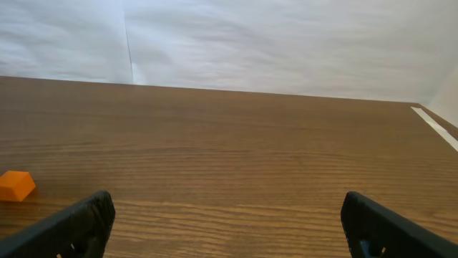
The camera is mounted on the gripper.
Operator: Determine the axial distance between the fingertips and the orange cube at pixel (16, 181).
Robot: 5.7 inches
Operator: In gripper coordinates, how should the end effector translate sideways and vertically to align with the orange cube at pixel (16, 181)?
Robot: 10.4 inches to the left and 4.6 inches down
